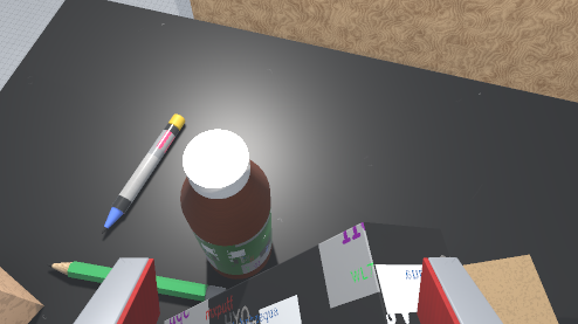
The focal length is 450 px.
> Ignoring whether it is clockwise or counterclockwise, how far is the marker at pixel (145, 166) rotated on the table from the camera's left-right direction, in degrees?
Approximately 66 degrees.
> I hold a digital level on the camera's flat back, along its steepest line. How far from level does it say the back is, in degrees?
Approximately 26 degrees.
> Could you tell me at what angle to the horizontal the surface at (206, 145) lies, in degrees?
Approximately 0 degrees.
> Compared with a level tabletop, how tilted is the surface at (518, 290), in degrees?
Approximately 0 degrees.
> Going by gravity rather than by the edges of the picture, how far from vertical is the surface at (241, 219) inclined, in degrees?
Approximately 21 degrees.
